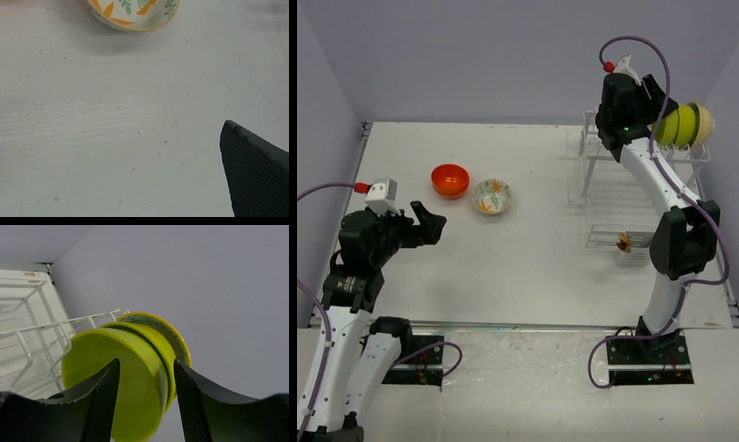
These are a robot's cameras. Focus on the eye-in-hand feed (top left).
distance from camera to point (96, 92)? A rough figure will do. Answer in a sentence.

I'd estimate 394 mm.

Given point (75, 39) and point (271, 17), return the one closer to the camera. Answer in a sentence.

Point (75, 39) is closest.

What depth would a depth sensor at the camera report for point (238, 82)? A rough figure will do. Answer in a sentence.

Point (238, 82) sits about 485 mm away.

distance camera point (95, 194)
A rough figure will do. Answer in a sentence.

The camera is 368 mm from point (95, 194).

From where this photo was taken, how far away is point (132, 85)? A rough figure will do. Tell me briefly.

Depth: 415 mm.

does point (50, 0) sit further than 160 mm away from the lens
Yes or no?

Yes

Straight-line distance, point (95, 194) to point (271, 17)? A rough figure will do. Tell me briefly.

About 370 mm.

